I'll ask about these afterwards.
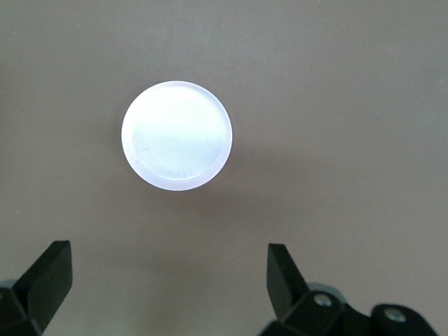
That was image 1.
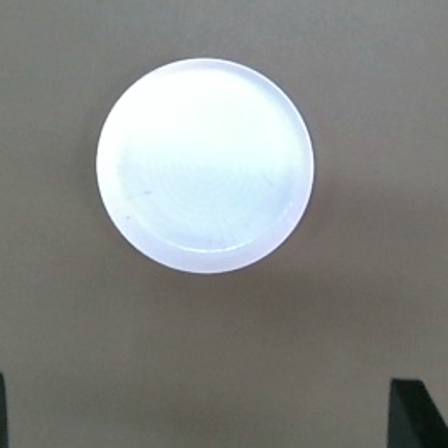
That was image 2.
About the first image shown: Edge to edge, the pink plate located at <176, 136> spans 188 millimetres.
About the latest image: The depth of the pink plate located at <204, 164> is 572 millimetres.
